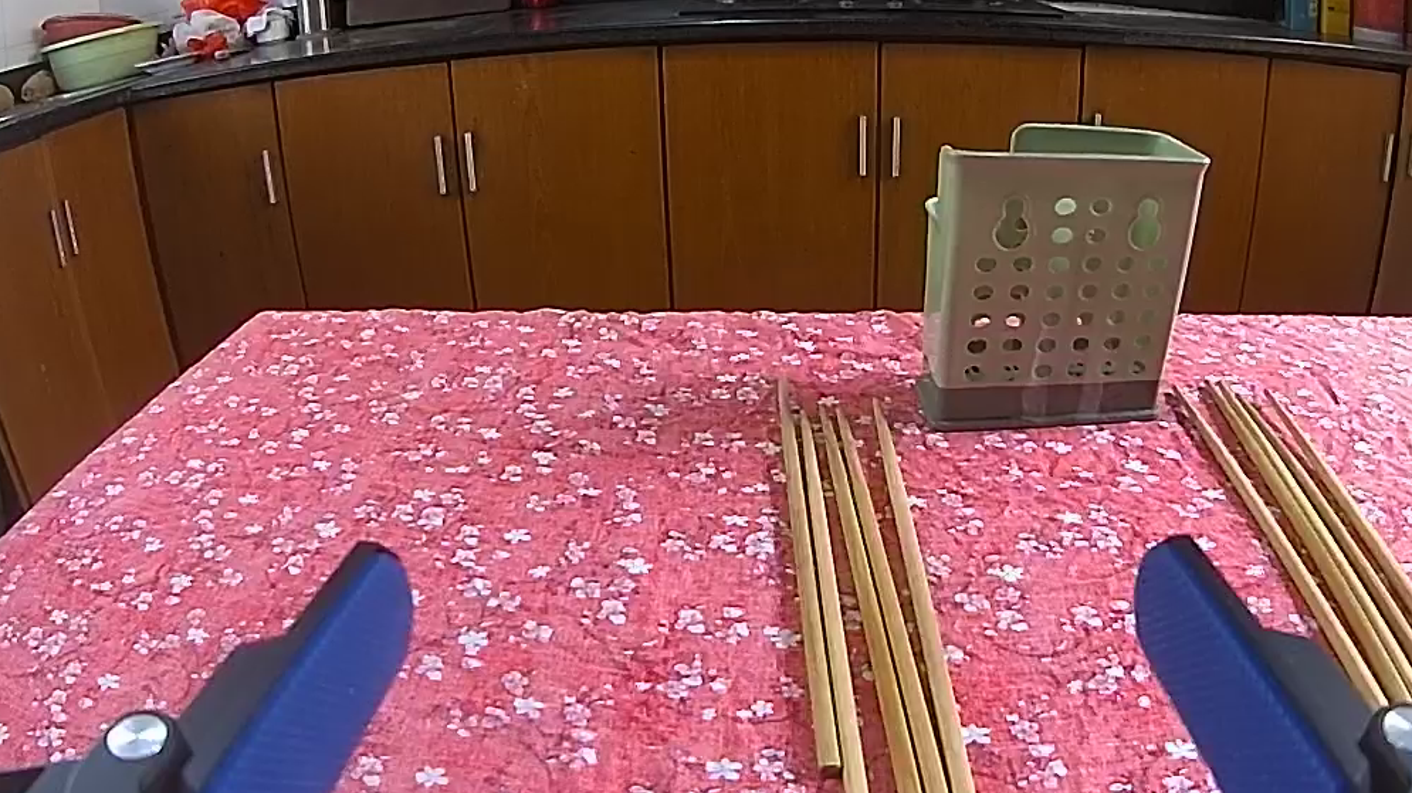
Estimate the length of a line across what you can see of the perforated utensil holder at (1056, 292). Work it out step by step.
Actual span ≈ 16.0 cm
Edge pixels: (1060, 423), (1069, 125)
Span in pixels = √((1069 - 1060)² + (423 - 125)²) = 298 px
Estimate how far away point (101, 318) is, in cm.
138.6
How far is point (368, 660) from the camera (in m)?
0.094
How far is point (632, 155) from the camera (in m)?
1.560
